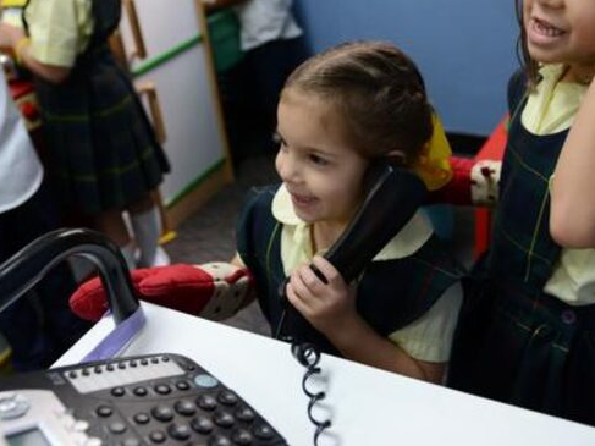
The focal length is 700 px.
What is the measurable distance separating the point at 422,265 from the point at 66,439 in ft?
1.33

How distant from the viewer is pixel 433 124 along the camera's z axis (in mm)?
757

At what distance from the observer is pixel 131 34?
78.1 inches

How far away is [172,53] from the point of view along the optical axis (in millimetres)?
2179

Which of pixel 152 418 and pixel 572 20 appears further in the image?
pixel 572 20

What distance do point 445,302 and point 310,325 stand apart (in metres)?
0.15

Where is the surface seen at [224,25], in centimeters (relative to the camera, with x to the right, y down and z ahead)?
(-27, -73, 256)

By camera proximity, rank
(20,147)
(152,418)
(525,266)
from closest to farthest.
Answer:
(152,418) → (525,266) → (20,147)

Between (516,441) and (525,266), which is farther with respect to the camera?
(525,266)

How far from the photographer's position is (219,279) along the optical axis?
81cm

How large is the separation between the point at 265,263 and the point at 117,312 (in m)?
0.25

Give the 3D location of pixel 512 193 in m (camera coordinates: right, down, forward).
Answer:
(0.23, -0.03, 0.74)

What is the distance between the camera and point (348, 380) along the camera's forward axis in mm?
589

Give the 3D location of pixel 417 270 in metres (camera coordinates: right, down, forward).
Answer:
(0.13, 0.05, 0.74)

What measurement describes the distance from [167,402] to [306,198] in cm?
29

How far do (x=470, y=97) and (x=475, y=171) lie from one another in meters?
1.78

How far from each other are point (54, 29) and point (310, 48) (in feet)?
4.61

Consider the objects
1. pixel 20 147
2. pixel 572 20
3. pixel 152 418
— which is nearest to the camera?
pixel 152 418

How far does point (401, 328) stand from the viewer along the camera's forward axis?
0.75 metres

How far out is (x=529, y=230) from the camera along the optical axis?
726 mm

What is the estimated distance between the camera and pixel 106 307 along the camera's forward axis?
27.2 inches

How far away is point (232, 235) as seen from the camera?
7.51ft

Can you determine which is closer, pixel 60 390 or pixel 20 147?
pixel 60 390
